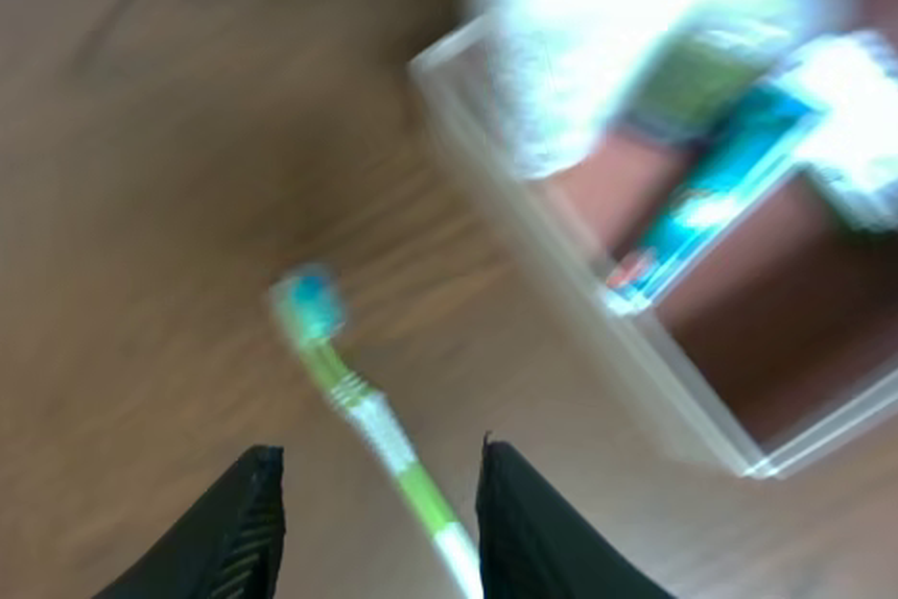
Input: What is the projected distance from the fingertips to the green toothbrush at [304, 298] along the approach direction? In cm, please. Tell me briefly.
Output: 20.1 cm or so.
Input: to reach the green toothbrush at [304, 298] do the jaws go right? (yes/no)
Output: no
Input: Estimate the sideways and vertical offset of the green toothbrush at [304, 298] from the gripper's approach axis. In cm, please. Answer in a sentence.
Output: The gripper should go 3.0 cm to the left and 8.5 cm down.
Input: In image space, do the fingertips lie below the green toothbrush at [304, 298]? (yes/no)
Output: Yes.
